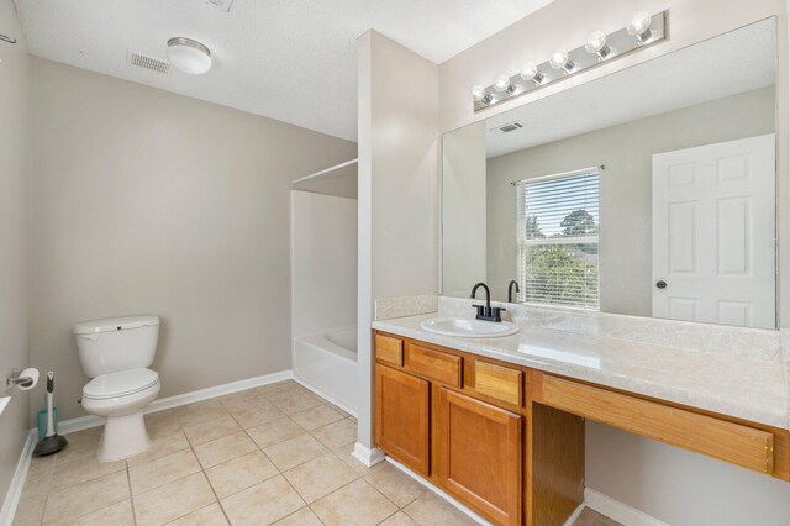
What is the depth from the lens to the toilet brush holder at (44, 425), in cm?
213.1
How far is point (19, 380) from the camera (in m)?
1.466
